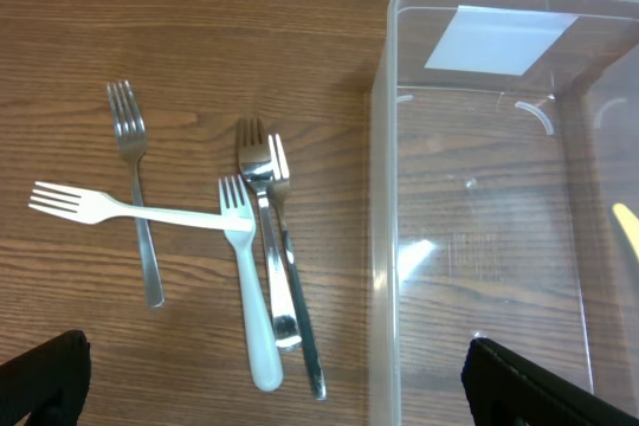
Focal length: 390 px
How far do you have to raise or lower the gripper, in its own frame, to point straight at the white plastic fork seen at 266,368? 14.9 cm down
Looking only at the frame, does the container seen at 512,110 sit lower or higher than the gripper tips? Higher
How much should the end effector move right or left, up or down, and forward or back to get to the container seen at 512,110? 20.3 cm right, then 0.8 cm up, then 26.6 cm forward
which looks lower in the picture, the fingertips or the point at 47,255 The fingertips
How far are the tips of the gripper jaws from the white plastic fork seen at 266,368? Around 19.7 cm
